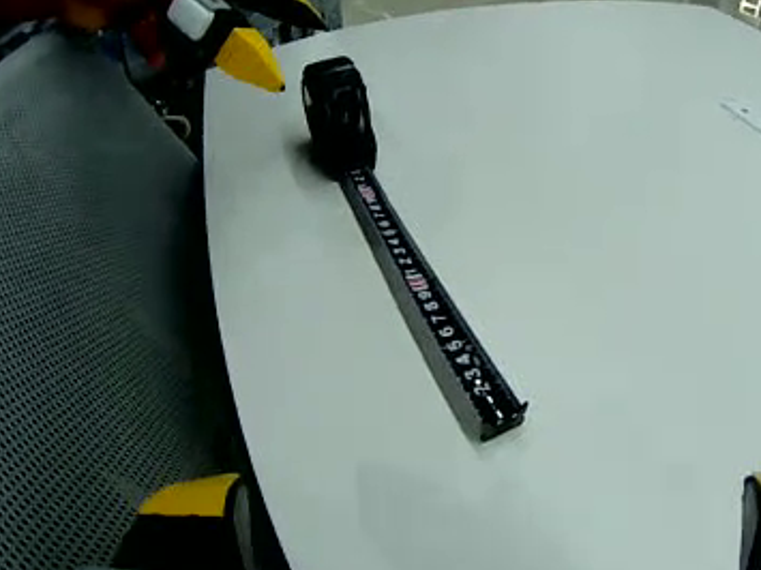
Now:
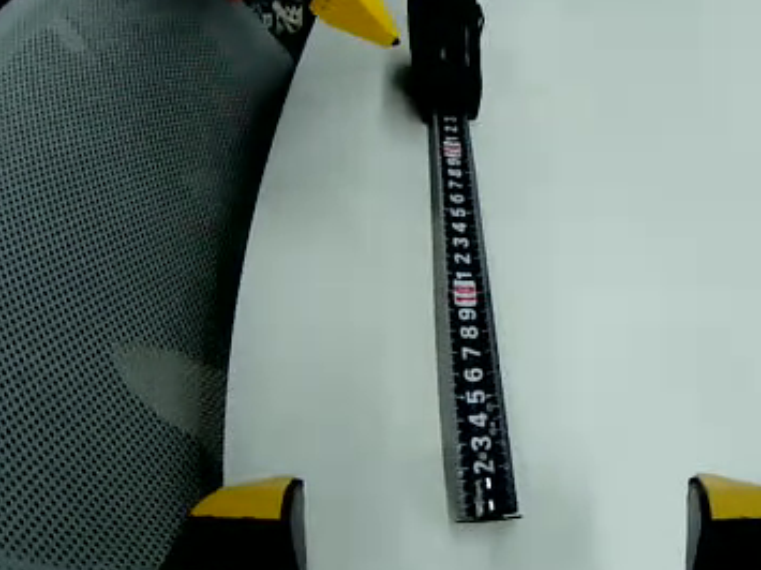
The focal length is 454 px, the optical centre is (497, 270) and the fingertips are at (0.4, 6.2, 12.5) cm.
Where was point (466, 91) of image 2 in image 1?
[364, 150]
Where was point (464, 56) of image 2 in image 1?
[359, 123]
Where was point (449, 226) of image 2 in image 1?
[387, 242]
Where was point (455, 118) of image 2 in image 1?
[360, 170]
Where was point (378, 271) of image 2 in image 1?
[339, 291]
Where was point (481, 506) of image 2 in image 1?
[493, 416]
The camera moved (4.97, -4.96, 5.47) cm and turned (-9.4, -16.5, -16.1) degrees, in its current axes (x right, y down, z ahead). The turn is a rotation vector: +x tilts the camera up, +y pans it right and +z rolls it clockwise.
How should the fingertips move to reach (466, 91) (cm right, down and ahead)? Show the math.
Same point in image 1: (364, 150)
Lens distortion: small
Without the rotation = (364, 150) rotated by (9.4, 16.5, 16.1) degrees = (543, 56)
Shift in x = 543 - 466 = 77 px
Pixels from centre = 543 - 497 = 46 px
Depth = (focal length * move right - pixels from centre * move ahead) / shift = (454 * 4.97 - 46 * 5.47) / 77 = (2256.38 - 251.62) / 77 = 2004.76 / 77 = 26.0 cm
Right of the camera: about -1.9 cm
Down from the camera: about -11.0 cm
From the fingertips = (right, down, depth) - fingertips = (-1.9, -11.0, 26.0) - (0.4, 6.2, 12.5) = (-2.3, -17.2, 13.5) cm
Between the fingers? no
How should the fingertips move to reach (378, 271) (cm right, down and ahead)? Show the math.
Same point in image 1: (339, 291)
Lens distortion: small
Without the rotation = (339, 291) rotated by (9.4, 16.5, 16.1) degrees = (484, 193)
Shift in x = 484 - 378 = 106 px
Pixels from centre = 484 - 497 = -13 px
Depth = (focal length * move right - pixels from centre * move ahead) / shift = (454 * 4.97 - (-13) * 5.47) / 106 = (2256.38 - (-71.11)) / 106 = 2327.49 / 106 = 22.0 cm
Right of the camera = (x - centre x) * depth / focal length = (378 - 497) * 22.0 / 454 = -5.8 cm
Down from the camera = (y - centre y) * depth / focal length = (271 - 270) * 22.0 / 454 = 0.0 cm
From the fingertips = (right, down, depth) - fingertips = (-5.8, 0.0, 22.0) - (0.4, 6.2, 12.5) = (-6.2, -6.2, 9.5) cm
Between the fingers? no
